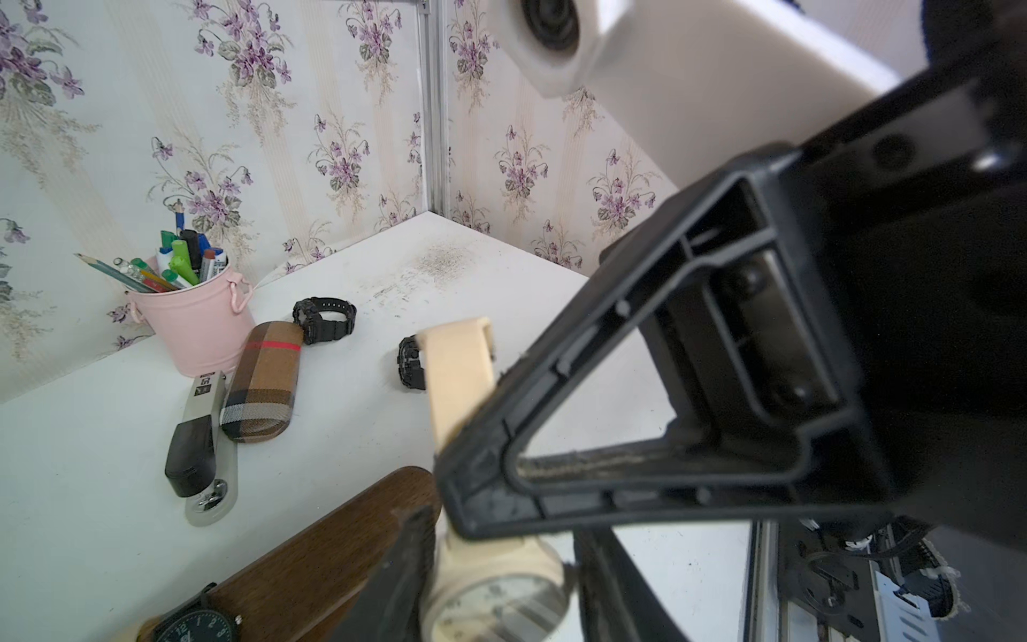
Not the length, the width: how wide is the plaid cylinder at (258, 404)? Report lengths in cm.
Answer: Around 6.4 centimeters
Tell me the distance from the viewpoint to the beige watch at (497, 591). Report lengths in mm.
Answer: Around 73 millimeters
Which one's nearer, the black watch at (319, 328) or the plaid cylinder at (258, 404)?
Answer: The plaid cylinder
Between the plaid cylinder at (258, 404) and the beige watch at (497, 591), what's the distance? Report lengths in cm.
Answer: Around 39.1 centimeters
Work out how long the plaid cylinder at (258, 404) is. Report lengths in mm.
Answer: Around 150 millimeters
